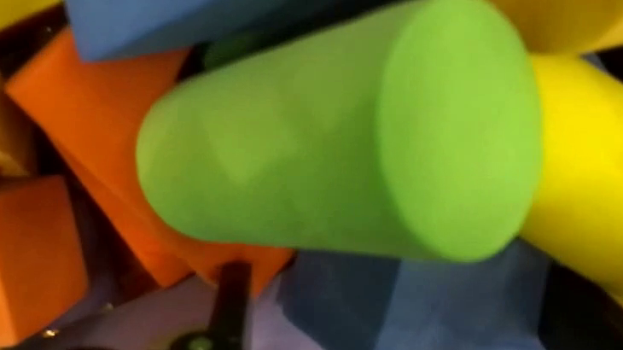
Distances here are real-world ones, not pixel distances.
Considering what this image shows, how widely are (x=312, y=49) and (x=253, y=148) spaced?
0.065 ft

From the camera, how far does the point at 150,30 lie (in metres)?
0.119

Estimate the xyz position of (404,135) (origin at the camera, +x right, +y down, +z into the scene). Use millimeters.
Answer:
(13, -5, 90)

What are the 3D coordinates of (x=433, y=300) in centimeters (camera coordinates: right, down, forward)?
(2.9, 3.0, 14.9)

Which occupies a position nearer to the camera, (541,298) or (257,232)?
(257,232)

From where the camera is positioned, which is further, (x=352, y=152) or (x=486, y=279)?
(x=486, y=279)

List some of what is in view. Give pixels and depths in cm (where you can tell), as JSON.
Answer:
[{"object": "blue block", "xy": [466, 317], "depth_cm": 15.4}, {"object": "green cylinder", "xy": [287, 154]}]

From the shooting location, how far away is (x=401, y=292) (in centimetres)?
14.5

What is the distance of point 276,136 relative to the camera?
10.6cm

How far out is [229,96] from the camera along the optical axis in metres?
0.118

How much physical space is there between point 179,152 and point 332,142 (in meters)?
0.045

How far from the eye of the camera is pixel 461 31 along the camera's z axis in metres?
0.092

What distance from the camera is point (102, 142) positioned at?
5.58 inches

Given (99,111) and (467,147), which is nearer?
(467,147)

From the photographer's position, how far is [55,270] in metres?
0.161

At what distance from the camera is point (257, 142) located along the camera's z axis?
0.110m

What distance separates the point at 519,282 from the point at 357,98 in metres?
0.084
